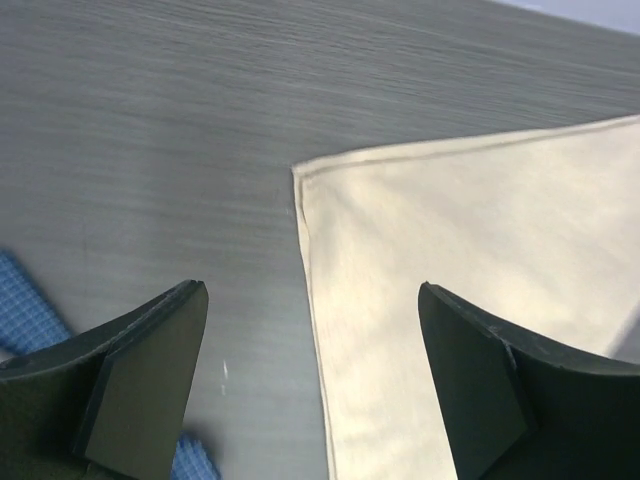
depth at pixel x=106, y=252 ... 323 millimeters
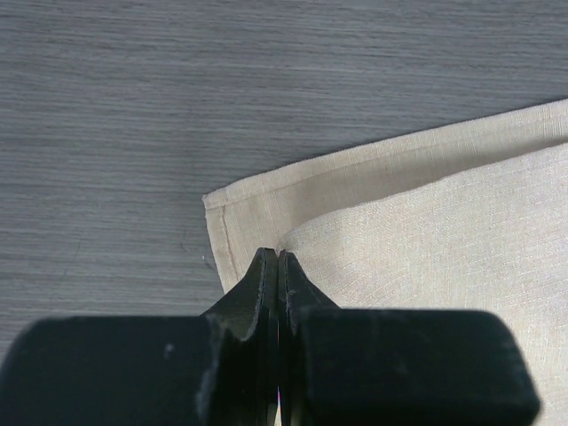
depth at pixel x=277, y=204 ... 203 millimeters
